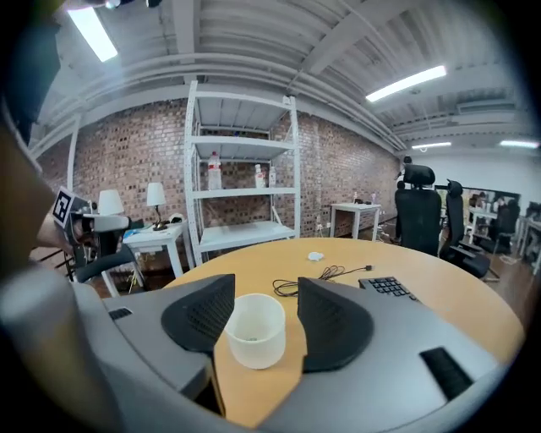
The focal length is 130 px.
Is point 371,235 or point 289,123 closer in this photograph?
point 289,123

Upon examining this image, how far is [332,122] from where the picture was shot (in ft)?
6.07

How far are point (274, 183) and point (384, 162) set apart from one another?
3477 millimetres

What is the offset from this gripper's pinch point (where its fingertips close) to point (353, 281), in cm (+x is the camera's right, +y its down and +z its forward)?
(23.3, 12.5, 18.3)

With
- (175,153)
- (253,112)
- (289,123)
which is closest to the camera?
(253,112)

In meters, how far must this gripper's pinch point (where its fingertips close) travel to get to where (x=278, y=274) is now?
0.28

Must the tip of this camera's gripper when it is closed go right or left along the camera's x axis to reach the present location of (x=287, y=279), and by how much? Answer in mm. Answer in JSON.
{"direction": "right", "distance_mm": 55}

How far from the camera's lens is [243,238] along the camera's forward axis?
1.08 metres

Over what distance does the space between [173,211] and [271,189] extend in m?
1.23

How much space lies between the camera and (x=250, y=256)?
0.48m

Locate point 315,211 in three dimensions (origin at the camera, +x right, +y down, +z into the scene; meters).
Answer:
(0.734, -0.064, 2.012)

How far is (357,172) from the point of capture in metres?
2.23

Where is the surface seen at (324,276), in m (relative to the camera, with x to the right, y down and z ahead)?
(0.150, 0.172, 0.323)

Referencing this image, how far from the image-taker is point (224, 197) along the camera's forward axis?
1.51 metres

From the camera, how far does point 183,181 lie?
132.3 cm

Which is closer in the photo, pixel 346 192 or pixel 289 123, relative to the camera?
pixel 289 123

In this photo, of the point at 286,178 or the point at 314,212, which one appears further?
the point at 314,212

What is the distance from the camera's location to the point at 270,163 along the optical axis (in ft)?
5.17

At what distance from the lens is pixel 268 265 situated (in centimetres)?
41.8

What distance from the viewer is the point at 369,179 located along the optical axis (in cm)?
242.5

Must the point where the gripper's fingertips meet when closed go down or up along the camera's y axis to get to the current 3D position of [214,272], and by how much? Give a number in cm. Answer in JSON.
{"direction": "down", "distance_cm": 13.2}

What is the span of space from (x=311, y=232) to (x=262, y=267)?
179.5 cm

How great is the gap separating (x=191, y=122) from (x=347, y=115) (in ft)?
9.10

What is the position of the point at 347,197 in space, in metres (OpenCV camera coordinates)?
(1.484, -0.352, 2.227)

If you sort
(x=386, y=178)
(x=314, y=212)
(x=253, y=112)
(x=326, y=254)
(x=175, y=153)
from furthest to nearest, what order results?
(x=386, y=178) → (x=314, y=212) → (x=175, y=153) → (x=253, y=112) → (x=326, y=254)

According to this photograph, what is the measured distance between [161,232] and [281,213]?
143.8cm

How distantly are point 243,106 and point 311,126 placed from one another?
4.203 ft
